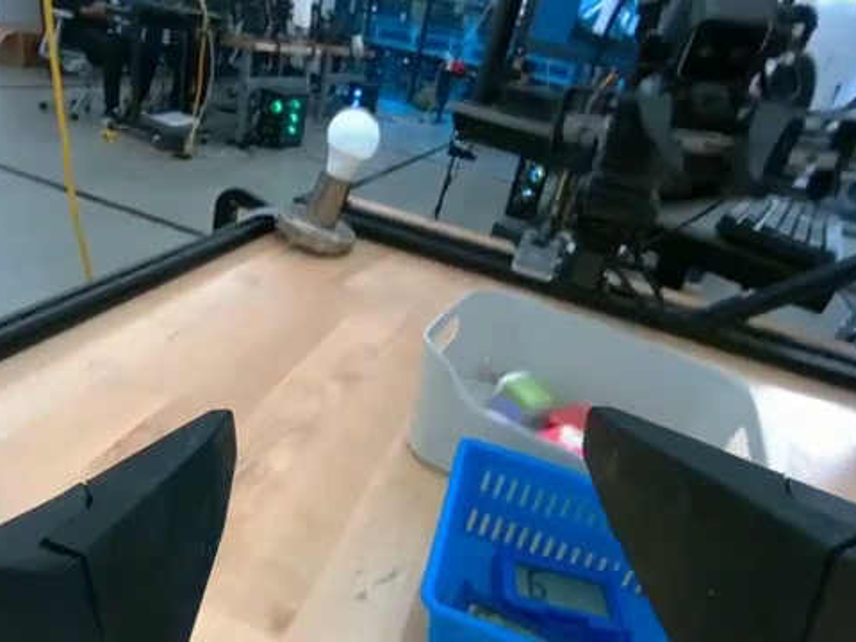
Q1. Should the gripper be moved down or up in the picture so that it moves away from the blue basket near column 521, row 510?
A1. up

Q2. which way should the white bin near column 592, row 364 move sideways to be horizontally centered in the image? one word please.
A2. left

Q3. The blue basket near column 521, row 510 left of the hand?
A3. no

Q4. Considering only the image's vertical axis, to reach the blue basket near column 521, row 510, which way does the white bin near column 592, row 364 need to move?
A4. down

